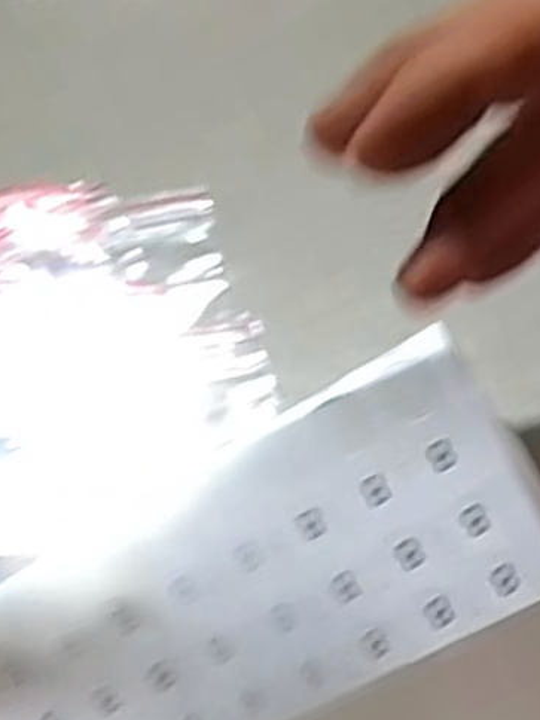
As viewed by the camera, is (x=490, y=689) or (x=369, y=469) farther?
(x=490, y=689)

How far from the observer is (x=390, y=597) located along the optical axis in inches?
6.86

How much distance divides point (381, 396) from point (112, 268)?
0.173m

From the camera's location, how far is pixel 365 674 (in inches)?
6.91

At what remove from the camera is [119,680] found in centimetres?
18.2

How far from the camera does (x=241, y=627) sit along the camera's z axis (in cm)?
17.8

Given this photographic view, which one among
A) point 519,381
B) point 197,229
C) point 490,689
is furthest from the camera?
point 197,229

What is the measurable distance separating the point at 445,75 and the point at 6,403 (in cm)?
16.2

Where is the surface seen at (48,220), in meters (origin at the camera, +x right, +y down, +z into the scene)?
(-0.067, -0.041, 0.338)

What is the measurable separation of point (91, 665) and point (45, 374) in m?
0.139

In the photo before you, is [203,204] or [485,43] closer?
[485,43]

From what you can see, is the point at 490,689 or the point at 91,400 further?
the point at 91,400

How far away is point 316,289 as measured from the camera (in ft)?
1.091

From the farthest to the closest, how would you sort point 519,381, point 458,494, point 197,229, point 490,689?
1. point 197,229
2. point 519,381
3. point 490,689
4. point 458,494

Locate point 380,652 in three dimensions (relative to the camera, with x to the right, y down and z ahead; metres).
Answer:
(0.018, 0.049, 0.175)

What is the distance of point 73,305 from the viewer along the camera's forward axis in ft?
1.053

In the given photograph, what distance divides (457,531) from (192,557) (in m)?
0.044

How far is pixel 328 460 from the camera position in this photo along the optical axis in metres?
0.175

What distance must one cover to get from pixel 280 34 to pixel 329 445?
0.261m

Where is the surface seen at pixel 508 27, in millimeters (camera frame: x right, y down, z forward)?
(40, -56, 191)

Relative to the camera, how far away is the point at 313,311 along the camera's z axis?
32.6 centimetres

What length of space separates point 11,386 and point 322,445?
15.6 cm

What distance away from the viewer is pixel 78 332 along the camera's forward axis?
0.316m
